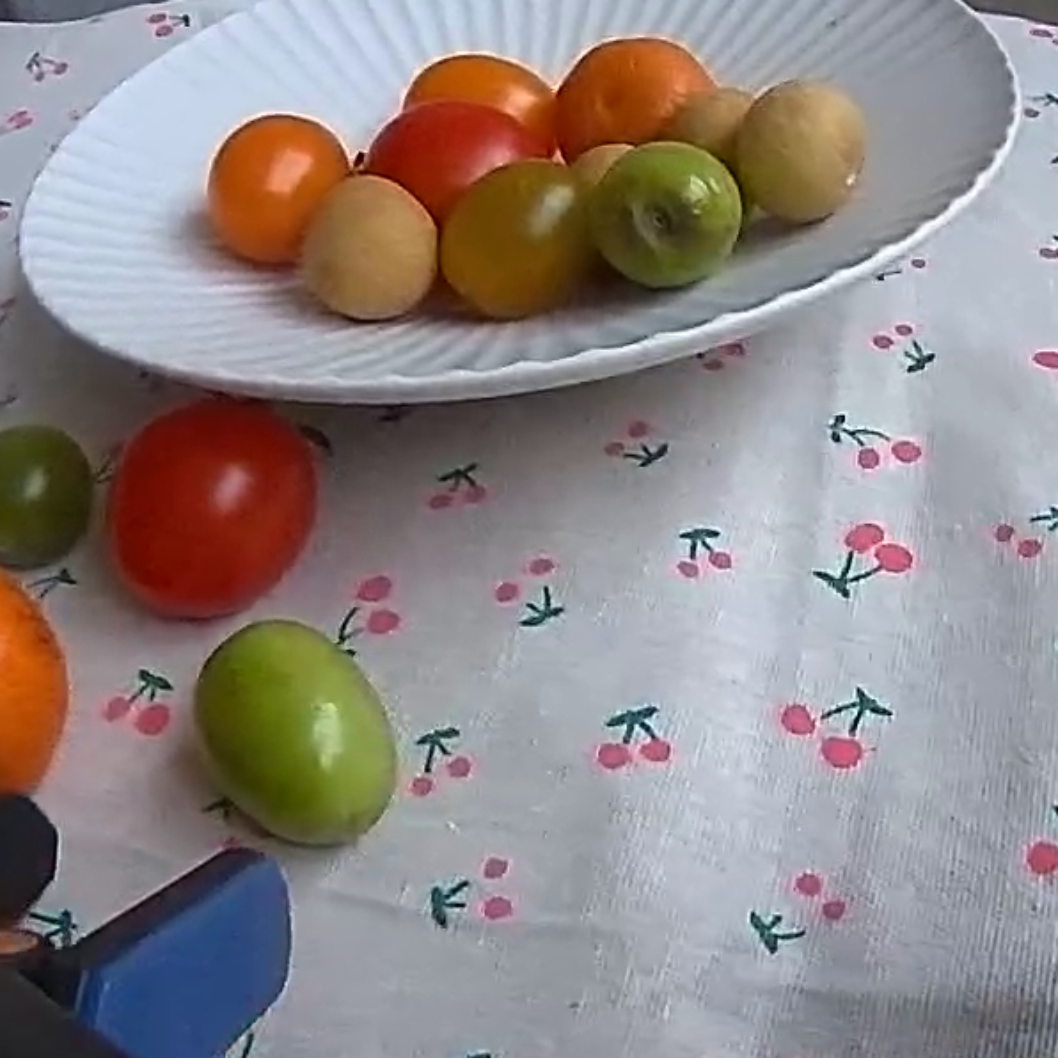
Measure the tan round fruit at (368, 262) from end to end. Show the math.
Physical size ≈ 2.6 cm
Opposite edges: (350, 318), (394, 183)
Size in the image = √((394 − 350)² + (318 − 183)²) = 142 px
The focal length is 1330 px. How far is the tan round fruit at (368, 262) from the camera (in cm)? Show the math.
Distance from the camera = focal length × physical size / size in the image = 1330 × 2.6 / 142 = 24.4 cm
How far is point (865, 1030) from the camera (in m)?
0.16
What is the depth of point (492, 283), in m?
0.24
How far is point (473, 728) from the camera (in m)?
0.20
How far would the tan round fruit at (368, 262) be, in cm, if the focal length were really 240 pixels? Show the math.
Distance from the camera = focal length × physical size / size in the image = 240 × 2.6 / 142 = 4.4 cm
